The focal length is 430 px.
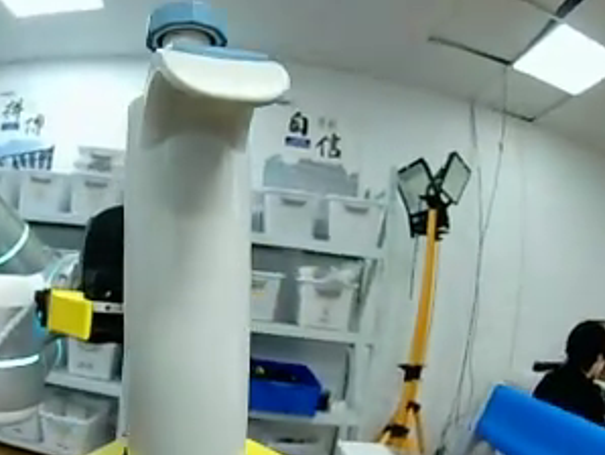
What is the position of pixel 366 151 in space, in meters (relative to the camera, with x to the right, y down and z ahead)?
(0.429, -0.495, 2.763)

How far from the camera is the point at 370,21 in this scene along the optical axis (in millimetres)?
2259

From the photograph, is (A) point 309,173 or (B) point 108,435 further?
(A) point 309,173

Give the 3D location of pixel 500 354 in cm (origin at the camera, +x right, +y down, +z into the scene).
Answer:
(144.0, 80.5, 270.4)

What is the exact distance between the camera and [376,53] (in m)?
2.592

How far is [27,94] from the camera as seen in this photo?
8.210 feet

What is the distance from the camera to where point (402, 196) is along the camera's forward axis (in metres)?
2.467

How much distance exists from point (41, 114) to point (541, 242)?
3698 millimetres

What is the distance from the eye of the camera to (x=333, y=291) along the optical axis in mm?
2035

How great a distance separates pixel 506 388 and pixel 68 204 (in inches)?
85.44

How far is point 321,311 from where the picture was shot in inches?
80.15

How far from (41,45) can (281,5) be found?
5.547 feet

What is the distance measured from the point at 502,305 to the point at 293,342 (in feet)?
4.967

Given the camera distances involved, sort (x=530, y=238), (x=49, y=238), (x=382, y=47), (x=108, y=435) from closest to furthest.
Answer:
(x=108, y=435)
(x=49, y=238)
(x=382, y=47)
(x=530, y=238)

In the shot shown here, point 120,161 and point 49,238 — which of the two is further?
point 49,238

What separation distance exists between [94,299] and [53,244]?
2.380 m

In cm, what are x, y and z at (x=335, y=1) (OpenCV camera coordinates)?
(25.1, -122.2, 210.8)

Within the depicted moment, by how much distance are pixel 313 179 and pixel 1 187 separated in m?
1.844

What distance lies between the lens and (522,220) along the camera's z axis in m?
2.900

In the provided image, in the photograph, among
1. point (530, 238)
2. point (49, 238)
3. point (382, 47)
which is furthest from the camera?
point (530, 238)

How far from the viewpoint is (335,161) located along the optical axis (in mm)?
2718

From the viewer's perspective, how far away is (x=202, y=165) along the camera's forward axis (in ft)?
0.260

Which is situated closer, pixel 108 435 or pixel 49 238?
pixel 108 435
